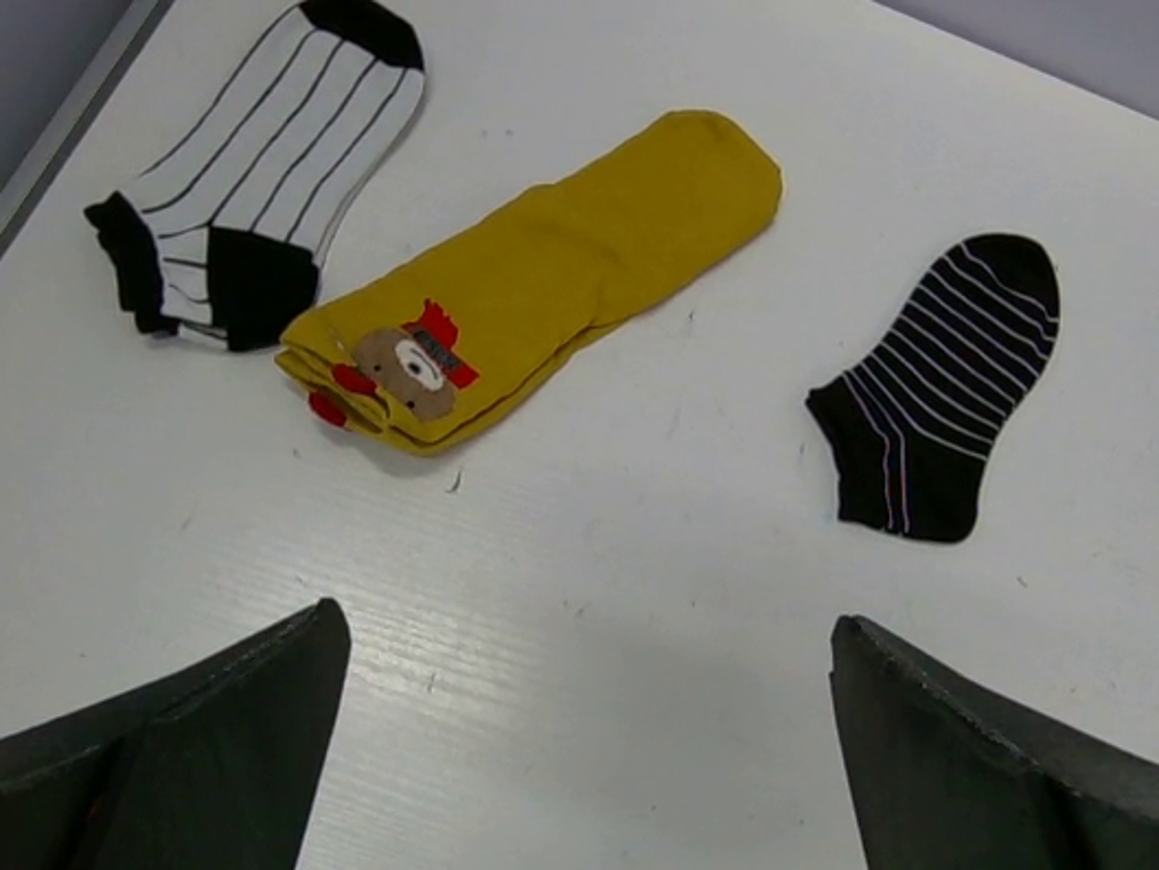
> The black-and-white sock @ (914, 419) doesn't move. Which way, right or left, does the yellow sock @ (421, 358) need to travel in the image to reach it?
Right
> Is the yellow sock @ (421, 358) over 100 mm across? Reply YES or NO.
NO
